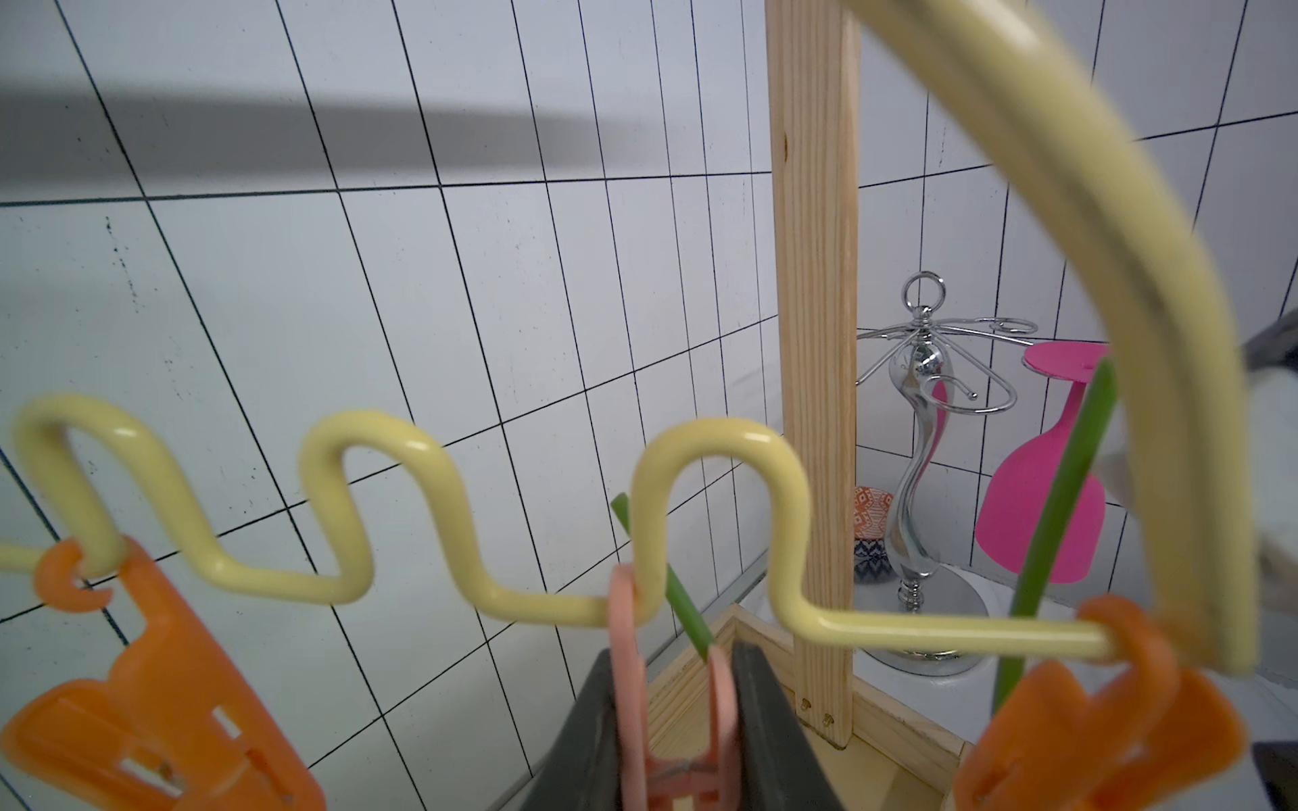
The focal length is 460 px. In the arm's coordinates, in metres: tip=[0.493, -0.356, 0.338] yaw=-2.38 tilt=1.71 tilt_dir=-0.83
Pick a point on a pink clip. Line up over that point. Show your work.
Pink clip: pixel (624, 654)
Spot straight below the gripper: (667, 663)
Error right in the image ≈ -0.005 m
Error up in the image ≈ -0.015 m
Image right, in the arm's axes = (cos(yaw), sin(yaw)) = (cos(-2.38), sin(-2.38)) = (-0.724, -0.690)
Image up, in the arm's axes = (-sin(yaw), cos(yaw)) = (0.690, -0.724)
Move = error right × image right + error up × image up = -0.005 × (-0.724, -0.690) + (-0.015) × (0.690, -0.724) = (-0.007, 0.014) m
Goal = tip + move = (0.493, -0.356) + (-0.007, 0.014) = (0.486, -0.342) m
Length of the move = √((-0.007)² + 0.014²) = 0.016 m
Lined up before moving (within 0.02 m)? 0.016 < 0.02, so yes
